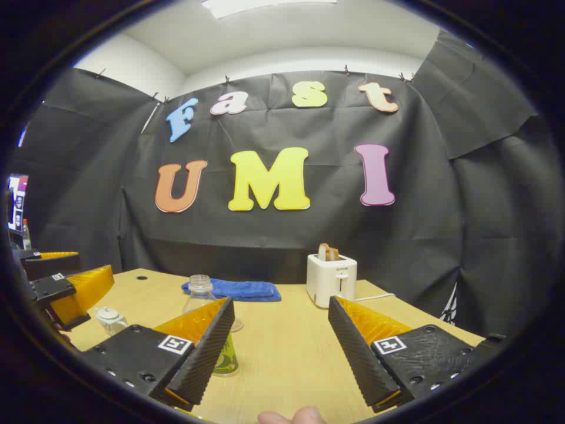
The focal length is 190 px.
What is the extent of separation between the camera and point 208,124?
930 millimetres

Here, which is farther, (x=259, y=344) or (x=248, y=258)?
(x=248, y=258)

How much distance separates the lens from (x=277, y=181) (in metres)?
0.786

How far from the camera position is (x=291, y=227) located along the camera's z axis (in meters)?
0.741

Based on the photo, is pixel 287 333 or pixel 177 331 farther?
pixel 287 333

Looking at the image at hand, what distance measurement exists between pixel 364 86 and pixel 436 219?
3.020ft

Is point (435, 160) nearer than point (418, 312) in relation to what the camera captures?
No

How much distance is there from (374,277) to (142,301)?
0.884m

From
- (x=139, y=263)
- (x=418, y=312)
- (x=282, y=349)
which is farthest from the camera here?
(x=139, y=263)

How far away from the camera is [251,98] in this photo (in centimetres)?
92.5

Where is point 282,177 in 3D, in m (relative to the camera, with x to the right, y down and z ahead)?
(-0.001, -0.166, 0.786)

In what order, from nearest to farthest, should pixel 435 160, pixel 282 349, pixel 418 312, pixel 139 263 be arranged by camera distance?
pixel 282 349
pixel 418 312
pixel 435 160
pixel 139 263

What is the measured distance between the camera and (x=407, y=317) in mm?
336

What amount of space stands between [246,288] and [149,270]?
2.079 feet

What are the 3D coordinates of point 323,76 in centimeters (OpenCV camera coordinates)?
(26.3, -99.7, 88.7)

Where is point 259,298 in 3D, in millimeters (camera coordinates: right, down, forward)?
(-80, 333, 572)

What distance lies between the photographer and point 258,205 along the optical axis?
2.557 ft

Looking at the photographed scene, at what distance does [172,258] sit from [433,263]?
121.7 cm

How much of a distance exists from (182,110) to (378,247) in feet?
4.986

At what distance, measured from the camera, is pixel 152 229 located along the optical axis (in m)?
0.827

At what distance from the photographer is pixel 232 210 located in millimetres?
792

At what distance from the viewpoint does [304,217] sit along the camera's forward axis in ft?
2.427

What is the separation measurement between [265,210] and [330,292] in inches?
17.53
